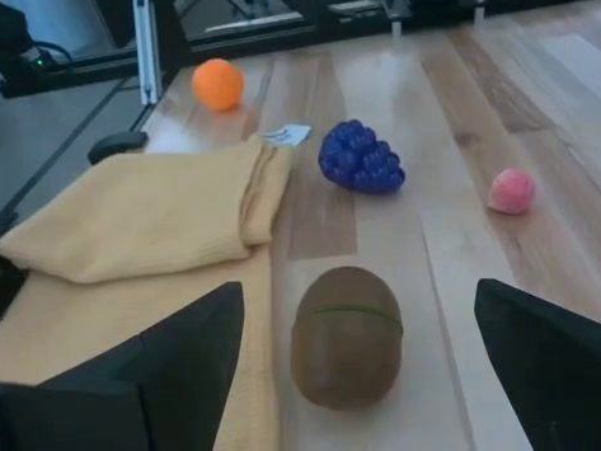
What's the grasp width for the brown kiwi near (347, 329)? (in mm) ~48 mm.
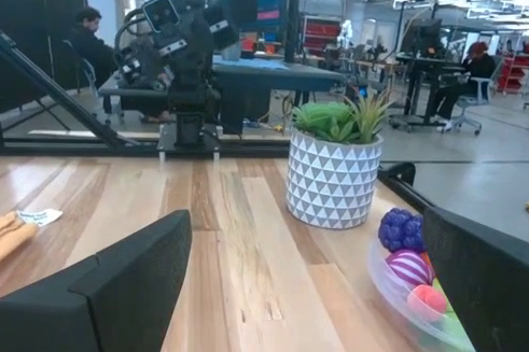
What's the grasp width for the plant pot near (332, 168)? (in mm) ~119 mm.
